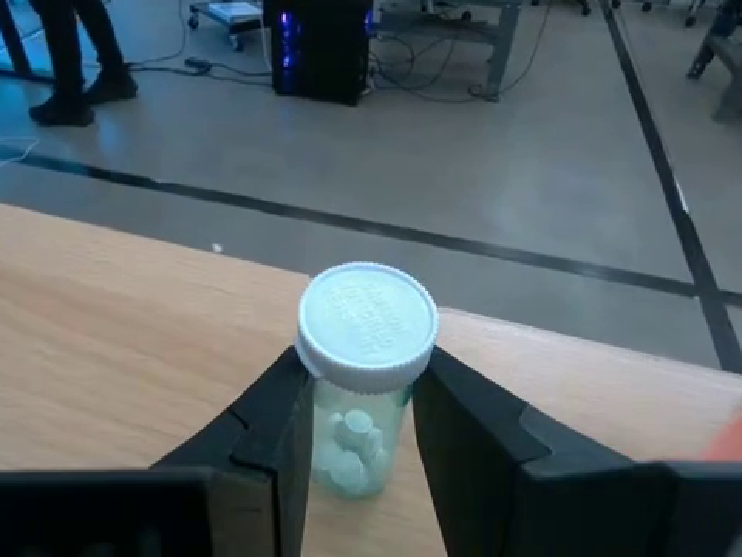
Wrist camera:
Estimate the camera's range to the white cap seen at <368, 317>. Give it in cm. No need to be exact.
9 cm.
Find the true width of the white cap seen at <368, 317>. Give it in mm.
25 mm.
